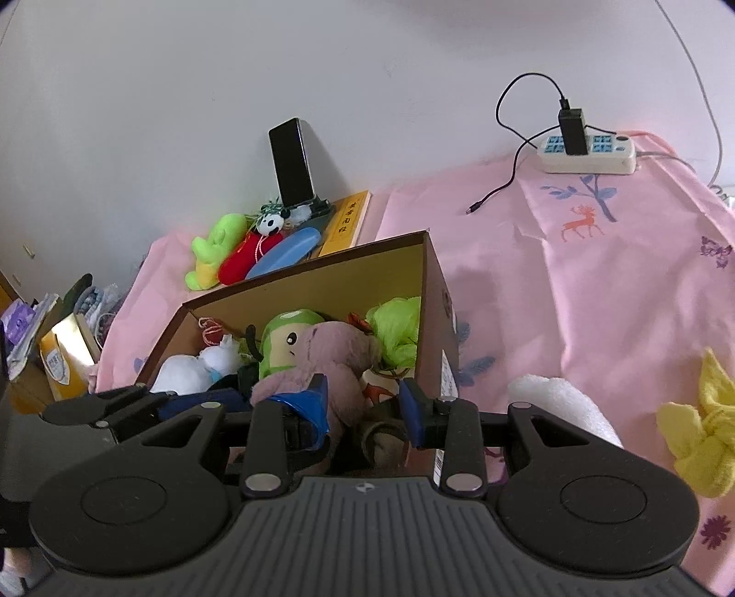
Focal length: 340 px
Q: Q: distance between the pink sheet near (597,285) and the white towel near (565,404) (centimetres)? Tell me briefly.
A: approx 18.6 centimetres
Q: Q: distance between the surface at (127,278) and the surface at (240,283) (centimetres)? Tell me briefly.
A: approx 79.5 centimetres
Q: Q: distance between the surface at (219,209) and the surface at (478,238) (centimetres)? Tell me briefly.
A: approx 60.8 centimetres
